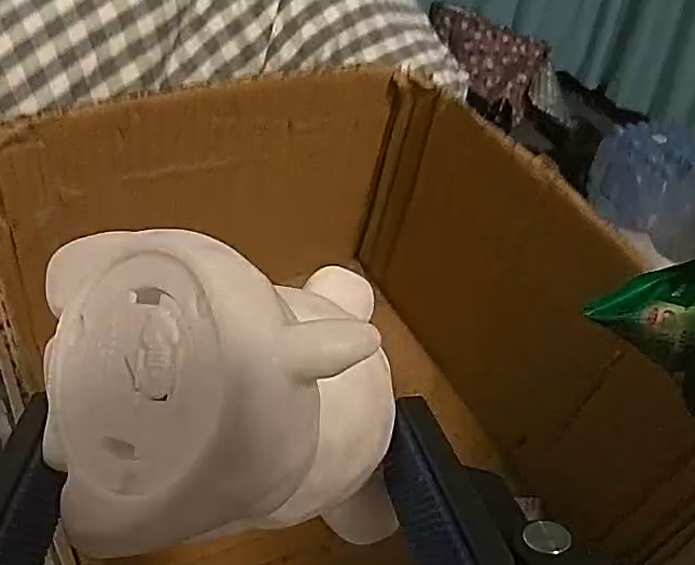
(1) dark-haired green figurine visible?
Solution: Nope
(2) How far away does the surface at x=189, y=78 sit from the point where this was shot? Answer in centimetres. Answer in a sentence.
Solution: In this image, the depth of the surface at x=189, y=78 is roughly 37.6 centimetres.
(3) Estimate the distance from the camera to the surface at x=594, y=109. Answer in centimetres. Answer in a sentence.
Solution: The camera's distance to the surface at x=594, y=109 comes out to 206.0 centimetres.
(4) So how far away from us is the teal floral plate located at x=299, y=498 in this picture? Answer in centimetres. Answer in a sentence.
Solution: The camera can't see the teal floral plate from here.
(5) Please report the distance between the lens and the open cardboard box located at x=480, y=236. Answer in centimetres. Answer in a sentence.
Solution: The photo places the open cardboard box located at x=480, y=236 at a depth of 32.4 centimetres.
(6) Range to the white animal figurine located at x=189, y=398? Answer in centimetres. Answer in a sentence.
Solution: From where the picture was taken, the white animal figurine located at x=189, y=398 is about 7.5 centimetres away.
